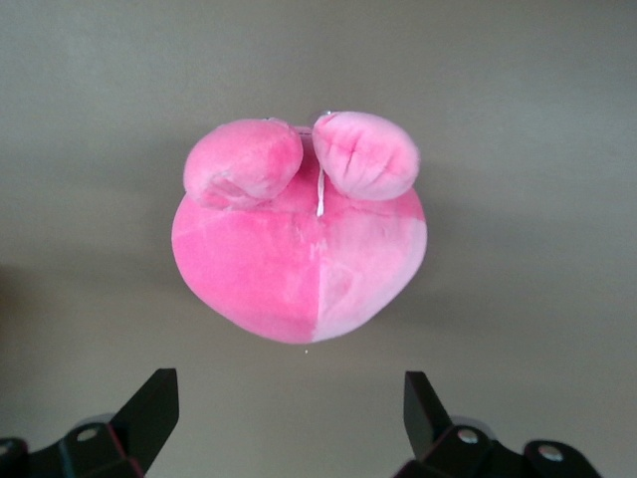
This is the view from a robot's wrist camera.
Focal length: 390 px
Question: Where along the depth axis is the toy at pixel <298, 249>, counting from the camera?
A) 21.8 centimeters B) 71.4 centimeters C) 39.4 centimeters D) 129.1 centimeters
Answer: A

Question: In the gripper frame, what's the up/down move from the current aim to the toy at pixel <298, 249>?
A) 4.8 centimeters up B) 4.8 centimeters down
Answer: A

